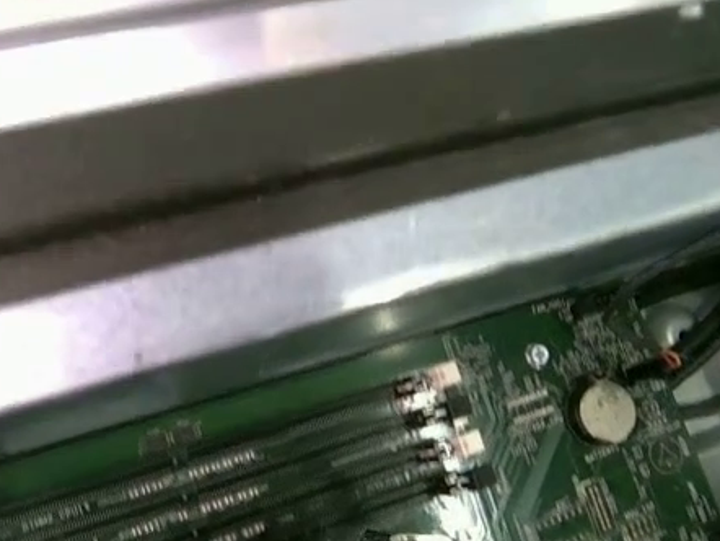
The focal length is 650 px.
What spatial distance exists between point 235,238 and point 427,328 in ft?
0.529

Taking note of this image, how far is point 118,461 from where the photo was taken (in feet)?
0.575

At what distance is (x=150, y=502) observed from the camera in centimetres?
17.4

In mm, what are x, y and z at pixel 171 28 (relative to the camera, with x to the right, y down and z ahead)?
(-69, -88, 238)

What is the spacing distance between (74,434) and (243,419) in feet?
0.158

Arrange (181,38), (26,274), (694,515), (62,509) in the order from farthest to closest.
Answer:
(181,38), (694,515), (62,509), (26,274)

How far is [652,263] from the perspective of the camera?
21.5 cm

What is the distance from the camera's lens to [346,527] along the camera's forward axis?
18.4 cm

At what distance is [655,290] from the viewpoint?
0.255 meters

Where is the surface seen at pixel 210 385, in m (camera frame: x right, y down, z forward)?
(-0.041, 0.031, 0.171)

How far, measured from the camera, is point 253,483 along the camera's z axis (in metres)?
0.182

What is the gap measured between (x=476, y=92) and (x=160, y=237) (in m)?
0.027

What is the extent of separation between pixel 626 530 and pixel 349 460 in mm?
95

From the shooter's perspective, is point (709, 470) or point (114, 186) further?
point (709, 470)

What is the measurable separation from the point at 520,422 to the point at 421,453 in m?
0.037

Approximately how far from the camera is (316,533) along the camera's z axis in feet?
0.595

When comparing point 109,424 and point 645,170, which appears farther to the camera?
point 109,424

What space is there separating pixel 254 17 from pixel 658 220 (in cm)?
22.2

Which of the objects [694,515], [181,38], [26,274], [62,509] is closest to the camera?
[26,274]

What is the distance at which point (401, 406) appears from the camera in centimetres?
19.7

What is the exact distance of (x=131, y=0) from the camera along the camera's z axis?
0.780ft

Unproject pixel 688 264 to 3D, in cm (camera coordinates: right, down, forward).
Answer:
(12.8, -0.2, 26.3)

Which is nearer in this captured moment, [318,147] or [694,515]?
[318,147]
